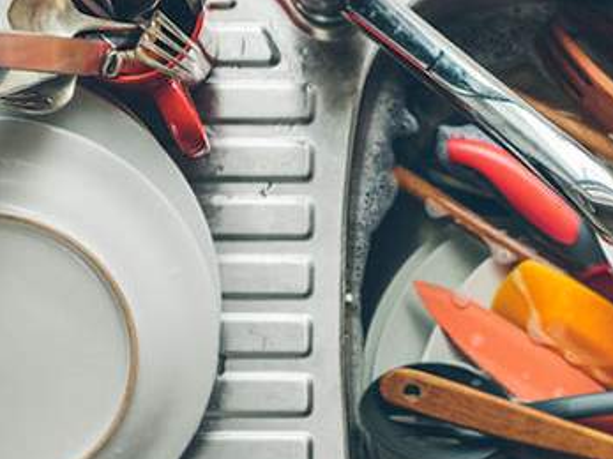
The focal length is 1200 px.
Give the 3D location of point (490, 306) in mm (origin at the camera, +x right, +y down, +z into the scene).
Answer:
(109, 45, 704)

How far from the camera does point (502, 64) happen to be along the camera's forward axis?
2.38ft

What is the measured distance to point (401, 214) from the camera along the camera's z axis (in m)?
0.72

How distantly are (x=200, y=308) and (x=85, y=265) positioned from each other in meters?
0.06

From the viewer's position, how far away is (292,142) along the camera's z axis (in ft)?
2.13

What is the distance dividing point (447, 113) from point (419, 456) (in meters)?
0.20

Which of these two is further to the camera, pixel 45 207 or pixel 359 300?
pixel 359 300

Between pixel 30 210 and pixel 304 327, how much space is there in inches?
6.4

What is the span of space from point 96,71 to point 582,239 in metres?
0.31

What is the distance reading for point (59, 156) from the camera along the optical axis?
22.1 inches

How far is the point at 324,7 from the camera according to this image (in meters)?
0.62

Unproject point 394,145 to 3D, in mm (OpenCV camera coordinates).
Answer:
(52, -49, 706)

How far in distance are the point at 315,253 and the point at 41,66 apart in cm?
20

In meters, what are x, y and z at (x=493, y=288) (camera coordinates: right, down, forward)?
(0.11, 0.04, 0.70)

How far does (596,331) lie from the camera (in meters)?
0.68

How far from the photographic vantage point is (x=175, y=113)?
1.93 feet

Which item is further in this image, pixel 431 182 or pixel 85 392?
pixel 431 182

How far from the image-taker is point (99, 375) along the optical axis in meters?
0.57

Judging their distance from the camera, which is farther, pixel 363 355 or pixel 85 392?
pixel 363 355

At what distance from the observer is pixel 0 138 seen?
0.56 meters

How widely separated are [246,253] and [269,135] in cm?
6
